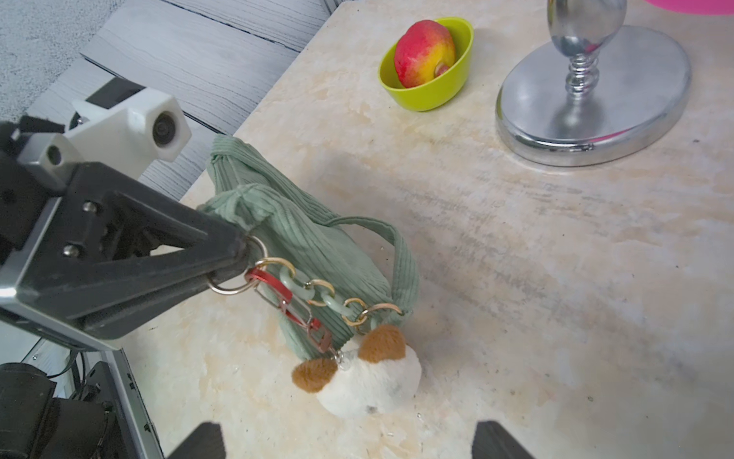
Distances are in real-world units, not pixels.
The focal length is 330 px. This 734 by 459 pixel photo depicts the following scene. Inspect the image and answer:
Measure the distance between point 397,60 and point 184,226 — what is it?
1.063 feet

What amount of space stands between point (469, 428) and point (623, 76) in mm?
295

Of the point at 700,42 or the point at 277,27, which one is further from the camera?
the point at 277,27

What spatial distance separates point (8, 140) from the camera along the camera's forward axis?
122 millimetres

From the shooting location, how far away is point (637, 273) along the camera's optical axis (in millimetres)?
239

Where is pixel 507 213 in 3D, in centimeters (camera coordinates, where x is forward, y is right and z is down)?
(29.8, 12.3, -1.2)

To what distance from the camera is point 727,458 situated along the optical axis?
0.598 feet

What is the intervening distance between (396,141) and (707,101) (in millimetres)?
262

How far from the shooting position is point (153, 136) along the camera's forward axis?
0.190 m

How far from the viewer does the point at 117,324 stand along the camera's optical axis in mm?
143

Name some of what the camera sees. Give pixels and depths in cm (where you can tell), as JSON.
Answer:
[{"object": "red clasp", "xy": [283, 299], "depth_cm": 16.2}, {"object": "metal ring", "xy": [232, 291]}, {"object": "bag", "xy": [304, 232], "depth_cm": 17.6}]

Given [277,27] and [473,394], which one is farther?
[277,27]

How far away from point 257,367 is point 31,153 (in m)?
0.262

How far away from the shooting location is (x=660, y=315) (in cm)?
22.2

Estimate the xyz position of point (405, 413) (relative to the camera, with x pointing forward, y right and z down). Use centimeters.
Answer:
(25.3, 2.9, 13.4)

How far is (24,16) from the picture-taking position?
1.324ft

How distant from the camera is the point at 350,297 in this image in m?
0.192

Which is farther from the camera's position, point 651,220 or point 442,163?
point 442,163
